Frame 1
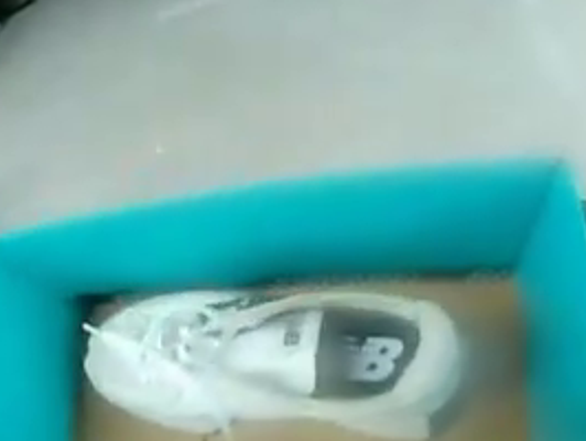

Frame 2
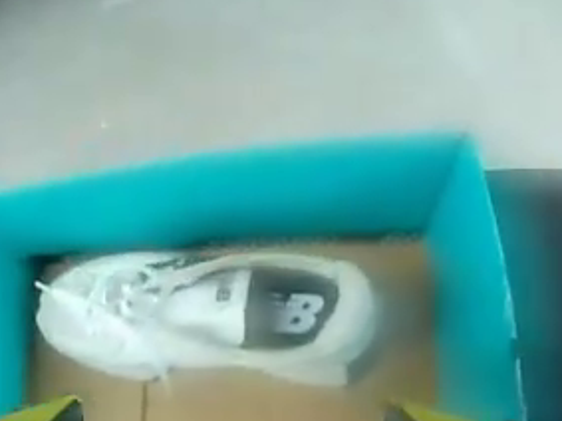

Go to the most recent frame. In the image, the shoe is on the left.
